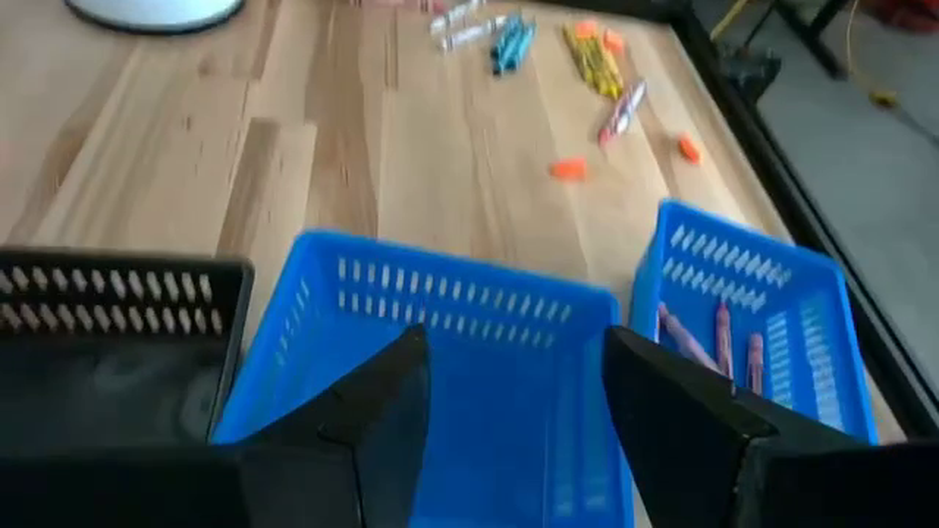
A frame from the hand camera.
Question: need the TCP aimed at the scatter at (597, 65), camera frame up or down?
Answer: Up

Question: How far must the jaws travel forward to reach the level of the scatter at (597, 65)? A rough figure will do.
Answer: 39 centimetres

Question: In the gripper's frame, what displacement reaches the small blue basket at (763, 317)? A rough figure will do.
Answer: Right: 17 centimetres, then down: 8 centimetres, then forward: 18 centimetres

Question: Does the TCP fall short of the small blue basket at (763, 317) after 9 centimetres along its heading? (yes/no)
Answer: Yes

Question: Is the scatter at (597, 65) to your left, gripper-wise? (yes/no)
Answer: No

